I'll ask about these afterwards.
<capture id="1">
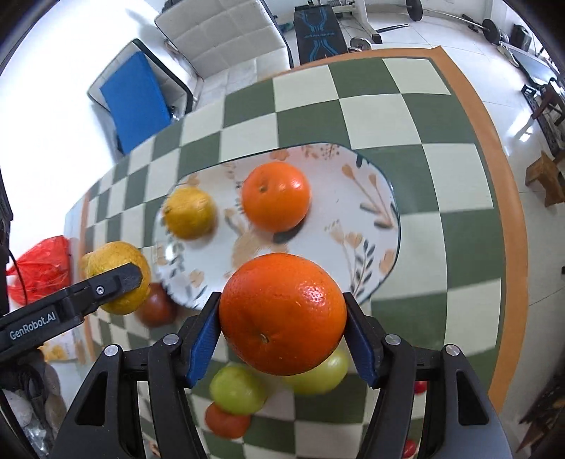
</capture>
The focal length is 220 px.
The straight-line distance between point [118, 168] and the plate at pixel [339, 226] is 0.471 m.
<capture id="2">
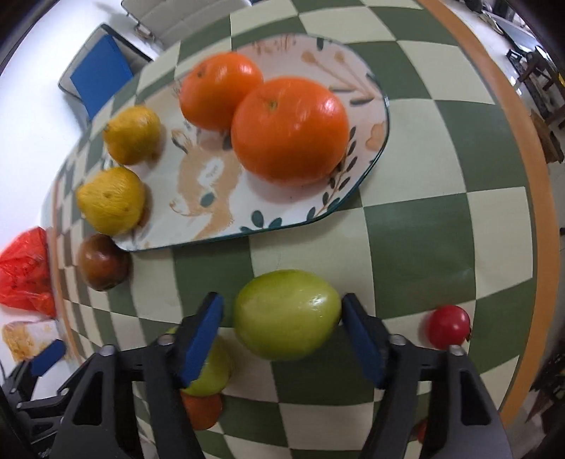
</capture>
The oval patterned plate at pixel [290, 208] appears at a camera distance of 0.121 m.
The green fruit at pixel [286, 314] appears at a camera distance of 0.097 m.
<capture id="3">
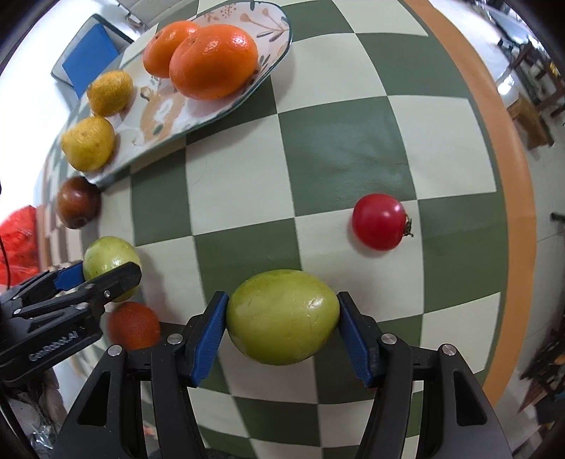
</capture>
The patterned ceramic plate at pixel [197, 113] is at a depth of 0.121 m.
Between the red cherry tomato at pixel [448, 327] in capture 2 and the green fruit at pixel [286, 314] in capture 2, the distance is 0.099 m.
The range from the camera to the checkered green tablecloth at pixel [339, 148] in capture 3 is 0.113 m.
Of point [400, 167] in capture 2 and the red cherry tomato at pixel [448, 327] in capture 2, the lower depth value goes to the red cherry tomato at pixel [448, 327] in capture 2.
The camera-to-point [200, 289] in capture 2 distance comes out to 0.166 m.
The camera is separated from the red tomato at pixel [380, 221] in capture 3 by 0.098 m.
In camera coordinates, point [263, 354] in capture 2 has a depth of 0.102 m.
